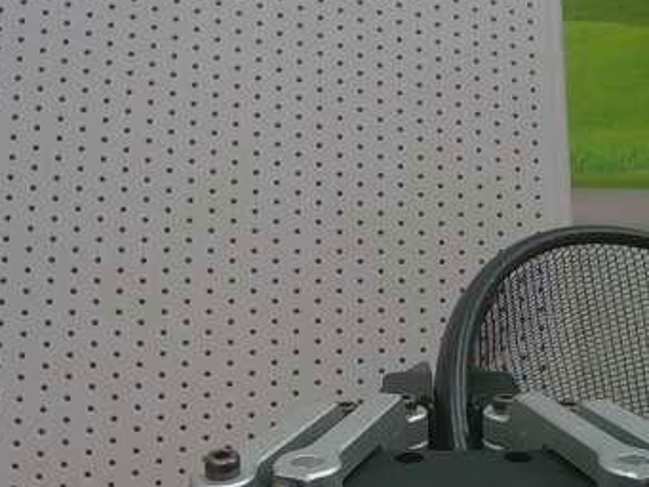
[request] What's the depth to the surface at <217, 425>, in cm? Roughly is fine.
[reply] 59
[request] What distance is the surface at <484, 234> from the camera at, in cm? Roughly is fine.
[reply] 62
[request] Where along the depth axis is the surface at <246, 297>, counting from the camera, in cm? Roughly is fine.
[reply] 60
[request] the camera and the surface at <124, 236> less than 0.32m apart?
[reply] Nope
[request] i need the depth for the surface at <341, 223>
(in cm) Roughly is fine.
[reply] 61
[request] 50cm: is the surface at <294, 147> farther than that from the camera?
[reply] Yep
